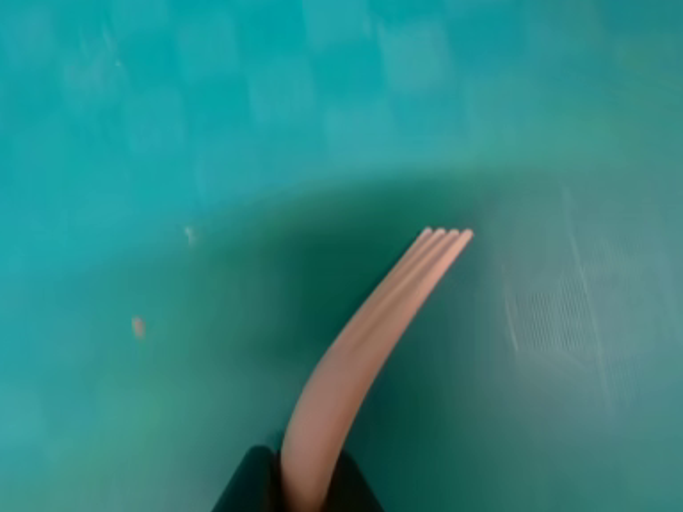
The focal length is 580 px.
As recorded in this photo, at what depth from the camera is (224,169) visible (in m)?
0.11

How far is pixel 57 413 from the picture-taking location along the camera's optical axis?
0.10m

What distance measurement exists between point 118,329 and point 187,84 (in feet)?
0.16

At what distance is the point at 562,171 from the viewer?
100 mm

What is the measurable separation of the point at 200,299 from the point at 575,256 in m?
0.07

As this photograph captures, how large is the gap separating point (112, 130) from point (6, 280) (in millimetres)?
36

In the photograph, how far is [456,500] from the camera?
0.10 m

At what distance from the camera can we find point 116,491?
10.2 centimetres

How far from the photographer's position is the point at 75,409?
0.10 metres

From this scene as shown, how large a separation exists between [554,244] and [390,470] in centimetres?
4.6

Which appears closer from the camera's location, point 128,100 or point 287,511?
point 287,511

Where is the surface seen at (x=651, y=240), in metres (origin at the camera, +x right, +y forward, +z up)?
(0.050, 0.097, 0.002)

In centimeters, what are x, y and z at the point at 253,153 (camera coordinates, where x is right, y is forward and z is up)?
(-1.6, 10.6, 1.9)

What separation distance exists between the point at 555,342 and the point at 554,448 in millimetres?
17

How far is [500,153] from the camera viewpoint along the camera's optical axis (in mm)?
102

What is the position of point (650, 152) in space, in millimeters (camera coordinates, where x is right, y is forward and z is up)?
(51, 99, 17)

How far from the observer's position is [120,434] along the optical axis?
103mm

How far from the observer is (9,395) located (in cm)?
10.6

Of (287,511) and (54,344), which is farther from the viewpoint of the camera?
(54,344)
